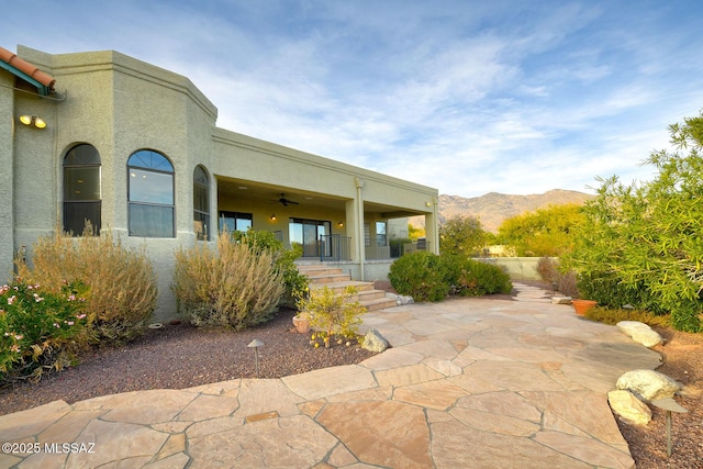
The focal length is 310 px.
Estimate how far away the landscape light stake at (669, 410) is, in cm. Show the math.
Endpoints: (653, 400), (670, 456)
Physical size: about 36.9 cm
Apparent size = sqrt((670 - 653)^2 + (456 - 400)^2) = 59 px
Depth = focal length * physical size / apparent size = 310 * 36.9 / 59 = 193.9 cm
